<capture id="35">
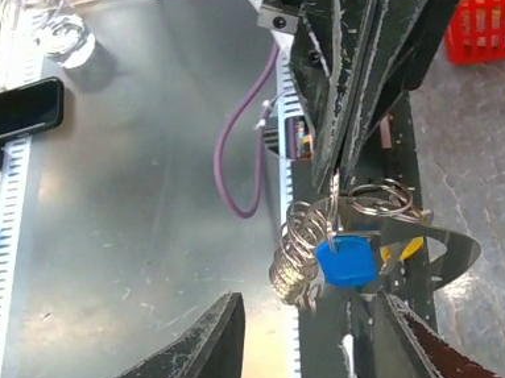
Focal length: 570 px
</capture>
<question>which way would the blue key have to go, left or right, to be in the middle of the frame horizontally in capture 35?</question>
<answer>Left.</answer>
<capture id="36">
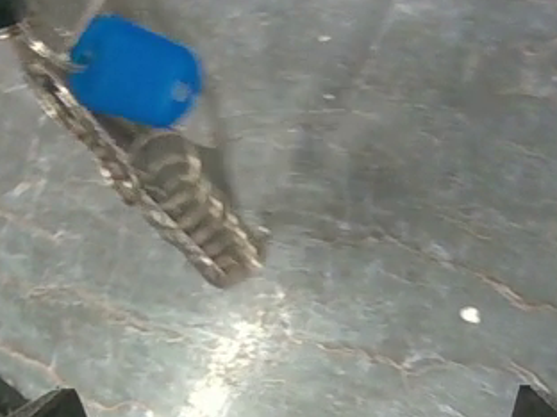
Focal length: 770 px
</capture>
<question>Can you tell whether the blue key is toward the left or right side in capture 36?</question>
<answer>Left.</answer>
